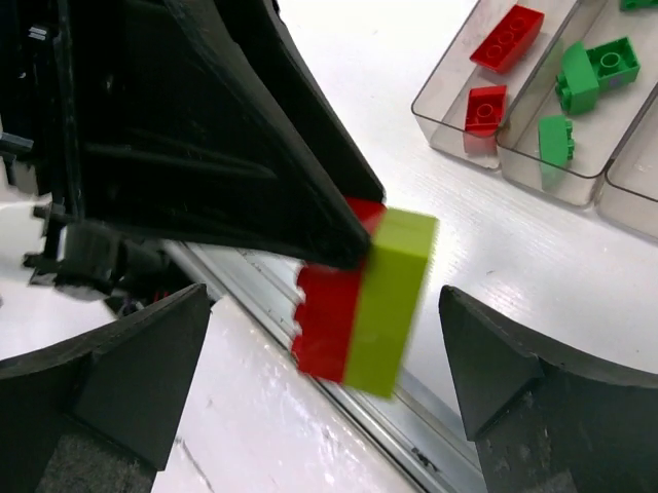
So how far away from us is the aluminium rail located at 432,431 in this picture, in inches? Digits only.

13.0

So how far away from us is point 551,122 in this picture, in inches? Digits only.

12.4

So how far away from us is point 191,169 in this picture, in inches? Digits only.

4.6

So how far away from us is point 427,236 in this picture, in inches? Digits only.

5.1

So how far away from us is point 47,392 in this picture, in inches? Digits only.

2.7

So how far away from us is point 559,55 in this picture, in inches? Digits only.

13.2

